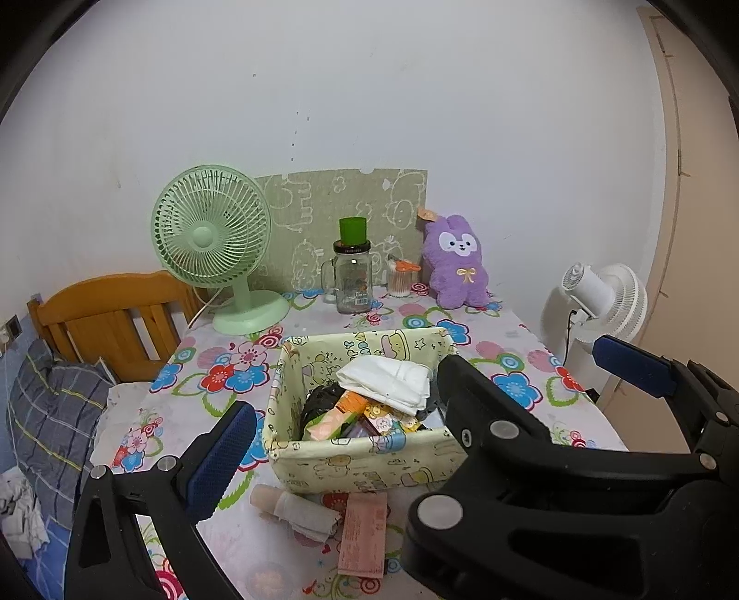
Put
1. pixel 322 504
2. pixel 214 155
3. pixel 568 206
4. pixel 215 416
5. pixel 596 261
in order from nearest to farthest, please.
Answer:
pixel 322 504
pixel 215 416
pixel 214 155
pixel 568 206
pixel 596 261

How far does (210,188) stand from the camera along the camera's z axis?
34.5 centimetres

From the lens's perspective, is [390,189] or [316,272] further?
[316,272]

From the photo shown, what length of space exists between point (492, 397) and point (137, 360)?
3.354 ft

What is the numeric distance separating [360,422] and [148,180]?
0.734 metres

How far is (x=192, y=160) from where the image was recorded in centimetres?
48.4

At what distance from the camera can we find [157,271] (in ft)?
1.927

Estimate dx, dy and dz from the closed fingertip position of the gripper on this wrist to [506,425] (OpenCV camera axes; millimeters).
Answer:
(32, -10, -71)

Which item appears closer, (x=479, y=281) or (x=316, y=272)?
(x=479, y=281)

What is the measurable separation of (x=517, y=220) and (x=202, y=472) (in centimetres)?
81.7

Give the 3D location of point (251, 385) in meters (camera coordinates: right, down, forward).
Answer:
(-0.185, 0.096, 0.398)

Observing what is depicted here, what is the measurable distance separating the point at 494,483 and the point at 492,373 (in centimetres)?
40.1

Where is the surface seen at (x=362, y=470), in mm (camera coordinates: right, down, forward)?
(-9, 130, 226)

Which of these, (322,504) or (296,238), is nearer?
(322,504)

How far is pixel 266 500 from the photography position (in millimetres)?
230

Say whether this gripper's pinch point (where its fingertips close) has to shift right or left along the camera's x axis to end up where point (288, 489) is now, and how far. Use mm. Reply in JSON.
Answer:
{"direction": "left", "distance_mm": 84}

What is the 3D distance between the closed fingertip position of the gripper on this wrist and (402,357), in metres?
0.223

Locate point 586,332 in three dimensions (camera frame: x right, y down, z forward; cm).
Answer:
(62.2, 2.9, 65.7)

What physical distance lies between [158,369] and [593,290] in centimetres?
130.2

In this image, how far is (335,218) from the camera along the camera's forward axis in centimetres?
62.0

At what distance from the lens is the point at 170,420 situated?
0.321 metres

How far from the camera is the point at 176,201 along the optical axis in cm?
33.8

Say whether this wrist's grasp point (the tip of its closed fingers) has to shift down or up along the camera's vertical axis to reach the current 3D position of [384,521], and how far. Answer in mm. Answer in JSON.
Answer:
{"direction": "down", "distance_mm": 151}

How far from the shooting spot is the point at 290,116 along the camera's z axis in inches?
18.91

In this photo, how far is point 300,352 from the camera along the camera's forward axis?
0.333 m

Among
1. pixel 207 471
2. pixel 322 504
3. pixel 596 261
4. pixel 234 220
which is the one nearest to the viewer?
pixel 207 471

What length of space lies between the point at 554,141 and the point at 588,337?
0.569m
